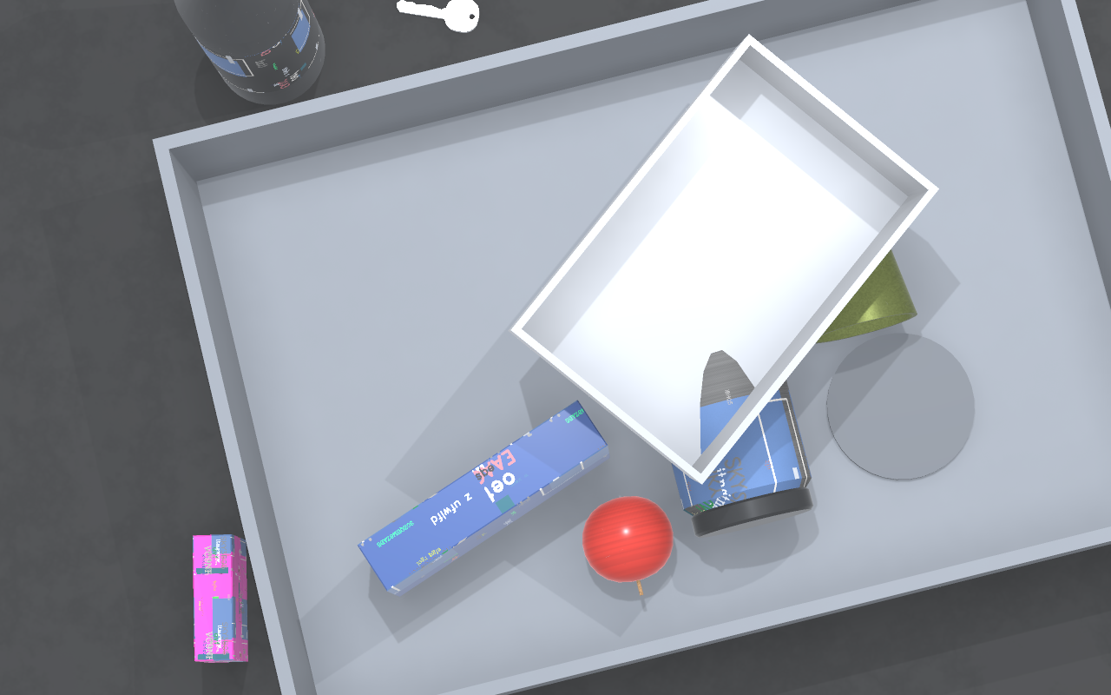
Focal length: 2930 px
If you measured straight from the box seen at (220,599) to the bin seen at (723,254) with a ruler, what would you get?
0.40 metres

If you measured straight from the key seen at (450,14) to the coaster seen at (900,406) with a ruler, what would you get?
0.41 metres

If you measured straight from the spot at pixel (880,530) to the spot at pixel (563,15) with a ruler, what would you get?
0.41 metres

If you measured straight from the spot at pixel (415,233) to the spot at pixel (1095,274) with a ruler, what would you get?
0.46 metres

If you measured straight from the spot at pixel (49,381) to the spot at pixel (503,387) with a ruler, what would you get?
0.31 metres

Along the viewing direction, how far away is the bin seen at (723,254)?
1.90 metres from the camera.

